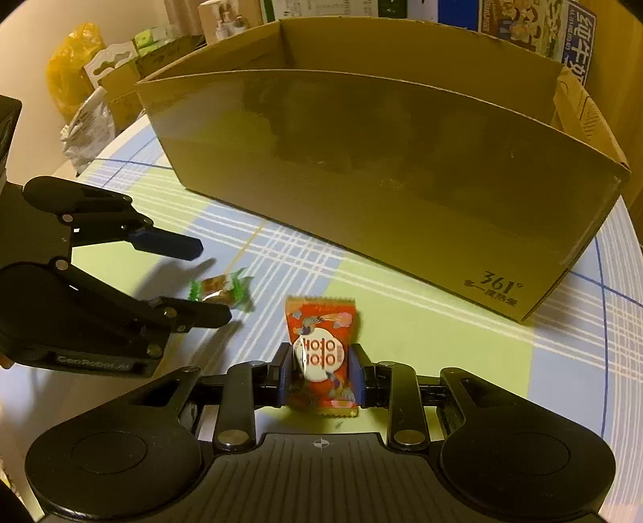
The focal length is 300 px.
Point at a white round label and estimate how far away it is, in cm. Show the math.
Position in the image: (318, 351)
Opposite edges: (298, 364), (341, 343)
Apparent span = sqrt((341 - 298)^2 + (364 - 343)^2) = 48 px
Real span ≈ 2.3 cm
Depth = focal length * real span / apparent span = 300 * 2.3 / 48 = 14.4 cm
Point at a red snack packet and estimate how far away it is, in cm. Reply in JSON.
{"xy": [320, 324], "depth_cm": 14.9}
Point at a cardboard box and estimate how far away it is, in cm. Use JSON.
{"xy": [445, 171], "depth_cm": 12.1}
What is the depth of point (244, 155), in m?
0.191
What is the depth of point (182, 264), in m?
0.230
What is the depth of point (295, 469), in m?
0.049
